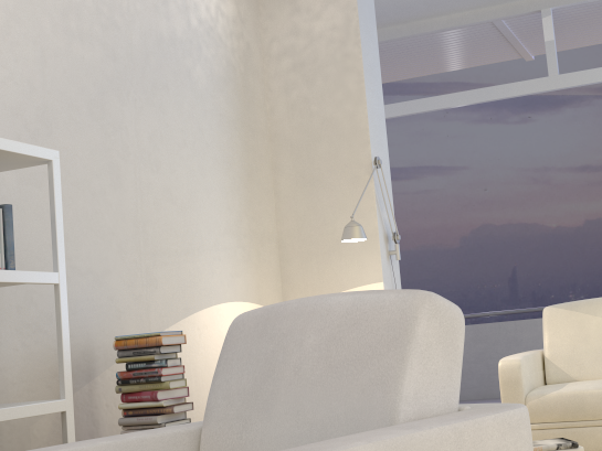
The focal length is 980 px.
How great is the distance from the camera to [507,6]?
28.3 feet

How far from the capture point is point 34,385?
4.20 m

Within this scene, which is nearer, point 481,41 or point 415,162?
point 481,41

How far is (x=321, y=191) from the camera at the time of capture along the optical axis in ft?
21.0

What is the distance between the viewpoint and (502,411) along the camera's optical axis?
1977 millimetres

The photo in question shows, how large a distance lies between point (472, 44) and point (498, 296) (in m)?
4.88

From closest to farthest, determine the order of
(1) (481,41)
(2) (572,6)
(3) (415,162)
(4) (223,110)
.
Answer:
1. (4) (223,110)
2. (2) (572,6)
3. (1) (481,41)
4. (3) (415,162)

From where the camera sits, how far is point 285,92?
6.58 m

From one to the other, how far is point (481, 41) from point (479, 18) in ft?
2.31

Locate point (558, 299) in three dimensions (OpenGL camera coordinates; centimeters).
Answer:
(364, -105, -1363)

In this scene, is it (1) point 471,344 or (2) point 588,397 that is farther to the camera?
(1) point 471,344

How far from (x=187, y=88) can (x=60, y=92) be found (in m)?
1.18

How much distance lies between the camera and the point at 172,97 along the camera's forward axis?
5519 mm

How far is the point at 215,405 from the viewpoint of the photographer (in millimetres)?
2355

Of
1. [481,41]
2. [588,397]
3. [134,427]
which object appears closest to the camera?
[134,427]

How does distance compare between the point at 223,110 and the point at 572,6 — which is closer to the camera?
the point at 223,110

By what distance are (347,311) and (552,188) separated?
1221 centimetres

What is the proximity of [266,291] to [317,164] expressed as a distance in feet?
2.94

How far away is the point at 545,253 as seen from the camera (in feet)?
44.9

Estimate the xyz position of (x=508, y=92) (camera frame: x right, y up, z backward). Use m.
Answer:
(1.84, 1.19, -8.56)

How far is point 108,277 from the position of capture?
4.77 meters

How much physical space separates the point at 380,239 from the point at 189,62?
1628 mm

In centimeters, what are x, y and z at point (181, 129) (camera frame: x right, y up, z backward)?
(-66, 54, -556)
